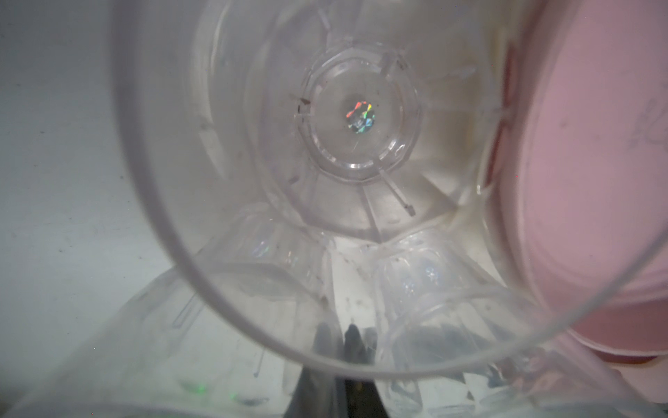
the spot at pixel [102, 96] vs the spot at pixel [523, 92] depth delta: 45 millimetres.
estimated 3D distance, the spot at pixel [558, 114] to the spot at pixel [88, 110]: 201 millimetres.
the spot at pixel [122, 101] depth from viewpoint: 110 millimetres.
depth of the spot at pixel [558, 114]: 86 millimetres.
the spot at pixel [122, 101]–the spot at pixel [523, 92] distance: 159 millimetres.
the spot at pixel [546, 253] distance from viewpoint: 108 millimetres.
